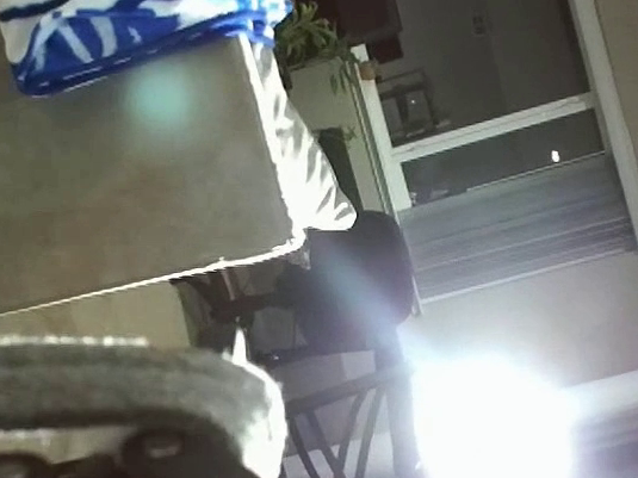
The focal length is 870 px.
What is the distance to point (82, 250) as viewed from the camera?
1.39 m

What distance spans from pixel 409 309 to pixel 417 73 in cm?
151.9

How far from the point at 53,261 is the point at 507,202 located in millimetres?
3094

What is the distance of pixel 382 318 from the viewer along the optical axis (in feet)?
10.69

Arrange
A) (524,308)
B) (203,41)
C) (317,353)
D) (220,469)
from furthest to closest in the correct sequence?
(524,308) > (317,353) > (203,41) > (220,469)

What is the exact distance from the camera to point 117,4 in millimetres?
1241

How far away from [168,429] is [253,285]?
365.7 cm

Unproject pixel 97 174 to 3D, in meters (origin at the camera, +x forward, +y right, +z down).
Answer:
(1.367, -0.345, -0.099)

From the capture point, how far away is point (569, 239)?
13.525 ft

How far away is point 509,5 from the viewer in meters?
4.26

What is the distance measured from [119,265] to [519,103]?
3197mm

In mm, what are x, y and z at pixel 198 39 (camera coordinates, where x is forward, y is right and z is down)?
(1275, -173, -286)

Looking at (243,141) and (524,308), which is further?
(524,308)

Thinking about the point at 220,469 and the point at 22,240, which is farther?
the point at 22,240

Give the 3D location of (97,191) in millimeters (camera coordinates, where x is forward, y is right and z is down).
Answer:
(1370, -346, -74)

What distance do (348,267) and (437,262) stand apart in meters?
1.03

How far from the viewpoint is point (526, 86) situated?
4.22m

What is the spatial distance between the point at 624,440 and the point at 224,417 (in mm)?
3796

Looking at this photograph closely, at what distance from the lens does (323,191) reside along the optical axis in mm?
1444

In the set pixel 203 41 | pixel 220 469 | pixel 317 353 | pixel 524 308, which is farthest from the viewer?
pixel 524 308

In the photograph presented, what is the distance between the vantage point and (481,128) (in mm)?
4240

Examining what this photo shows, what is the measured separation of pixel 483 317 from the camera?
414.4 centimetres
